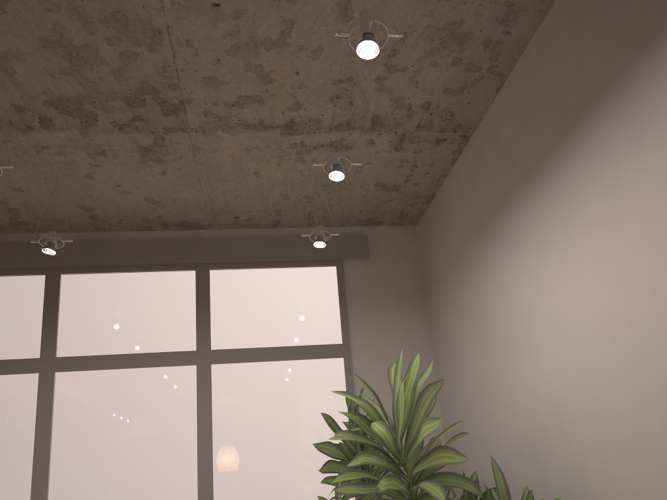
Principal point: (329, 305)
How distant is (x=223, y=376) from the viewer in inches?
155

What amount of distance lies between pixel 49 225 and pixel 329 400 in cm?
228

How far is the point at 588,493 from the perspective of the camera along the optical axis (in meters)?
2.24

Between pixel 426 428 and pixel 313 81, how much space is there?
1673mm

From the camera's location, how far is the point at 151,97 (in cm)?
274

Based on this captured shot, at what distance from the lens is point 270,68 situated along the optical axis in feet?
8.54

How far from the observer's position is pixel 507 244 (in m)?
2.87

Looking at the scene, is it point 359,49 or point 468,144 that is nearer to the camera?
point 359,49

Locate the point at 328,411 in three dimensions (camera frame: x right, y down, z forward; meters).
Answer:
(-0.01, 0.72, 3.95)

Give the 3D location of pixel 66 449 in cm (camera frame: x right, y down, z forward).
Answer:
(-169, 92, 369)

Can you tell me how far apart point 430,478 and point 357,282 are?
2.11 m

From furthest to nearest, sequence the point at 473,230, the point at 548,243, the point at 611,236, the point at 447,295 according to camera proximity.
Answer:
the point at 447,295
the point at 473,230
the point at 548,243
the point at 611,236

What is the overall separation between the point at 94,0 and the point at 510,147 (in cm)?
191

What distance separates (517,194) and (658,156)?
0.96 meters

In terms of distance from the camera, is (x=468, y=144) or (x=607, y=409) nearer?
(x=607, y=409)

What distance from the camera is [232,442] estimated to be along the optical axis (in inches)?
150

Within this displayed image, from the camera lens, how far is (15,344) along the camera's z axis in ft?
12.6

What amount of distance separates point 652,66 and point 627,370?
986 mm

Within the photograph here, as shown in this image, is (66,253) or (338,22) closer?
(338,22)

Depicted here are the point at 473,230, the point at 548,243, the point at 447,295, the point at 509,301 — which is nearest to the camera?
the point at 548,243

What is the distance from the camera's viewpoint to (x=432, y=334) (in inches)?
163

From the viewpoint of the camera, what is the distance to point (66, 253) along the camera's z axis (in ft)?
13.2

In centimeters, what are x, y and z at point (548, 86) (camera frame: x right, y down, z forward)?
(92, -92, 242)
